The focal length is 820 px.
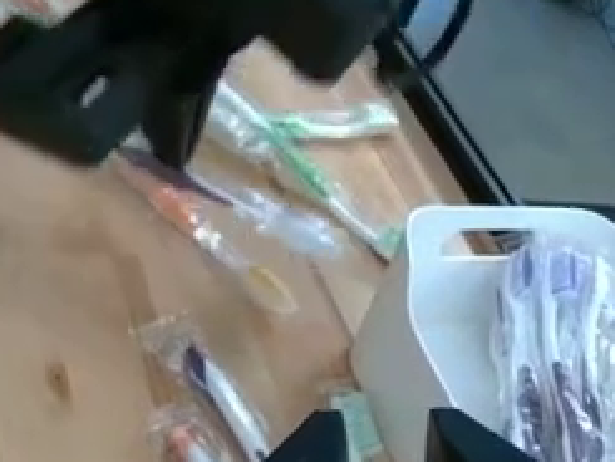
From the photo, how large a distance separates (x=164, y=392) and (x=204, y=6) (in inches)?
6.00

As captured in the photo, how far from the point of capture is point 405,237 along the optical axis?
1.096ft

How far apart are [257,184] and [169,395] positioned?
155 millimetres

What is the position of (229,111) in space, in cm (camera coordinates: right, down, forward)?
(-4.2, -6.4, 45.7)

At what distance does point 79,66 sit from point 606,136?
2.69 m

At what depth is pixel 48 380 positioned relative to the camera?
0.32m

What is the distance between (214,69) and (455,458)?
0.24 meters

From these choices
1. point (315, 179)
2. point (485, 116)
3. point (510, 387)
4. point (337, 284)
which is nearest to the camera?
point (510, 387)

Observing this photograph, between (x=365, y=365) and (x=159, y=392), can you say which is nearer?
(x=159, y=392)

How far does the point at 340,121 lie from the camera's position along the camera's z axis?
0.52 meters

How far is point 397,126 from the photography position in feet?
1.82

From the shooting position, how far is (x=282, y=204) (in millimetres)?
449

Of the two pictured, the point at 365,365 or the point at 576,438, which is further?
the point at 365,365

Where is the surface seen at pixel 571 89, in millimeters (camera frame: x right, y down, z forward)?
(917, -488, 2880)

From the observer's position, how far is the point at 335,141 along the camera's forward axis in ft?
1.69

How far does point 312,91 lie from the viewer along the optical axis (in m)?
0.55

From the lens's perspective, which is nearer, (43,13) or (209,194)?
(209,194)

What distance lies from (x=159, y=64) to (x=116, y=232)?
0.13 metres

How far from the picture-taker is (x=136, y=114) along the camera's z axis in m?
0.26

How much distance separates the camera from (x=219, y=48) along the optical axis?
296 mm

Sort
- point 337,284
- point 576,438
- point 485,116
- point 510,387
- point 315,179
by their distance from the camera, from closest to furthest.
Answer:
1. point 576,438
2. point 510,387
3. point 337,284
4. point 315,179
5. point 485,116

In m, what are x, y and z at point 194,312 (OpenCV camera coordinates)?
(-0.051, 0.037, 0.370)
